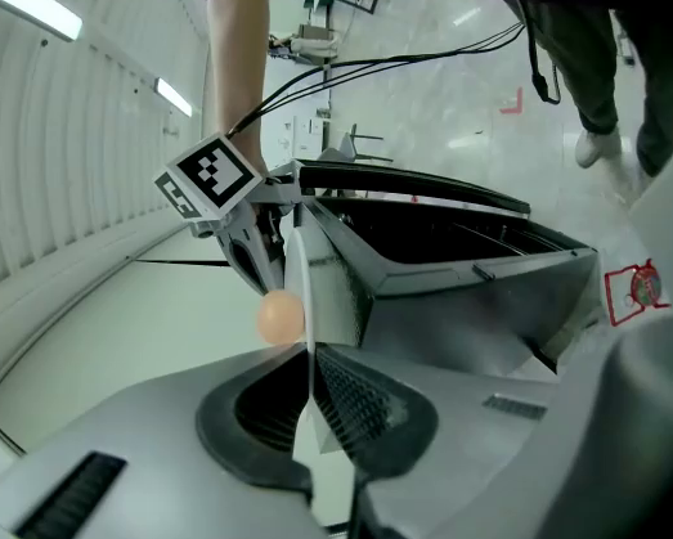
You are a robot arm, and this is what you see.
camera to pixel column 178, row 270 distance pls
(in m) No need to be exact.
1.36 metres
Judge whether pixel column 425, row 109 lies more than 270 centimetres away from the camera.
no
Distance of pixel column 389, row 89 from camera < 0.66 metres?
no
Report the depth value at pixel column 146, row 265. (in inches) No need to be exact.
52 inches
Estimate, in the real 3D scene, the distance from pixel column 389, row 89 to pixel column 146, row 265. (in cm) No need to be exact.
312 centimetres
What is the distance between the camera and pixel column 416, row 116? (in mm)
1359 millimetres
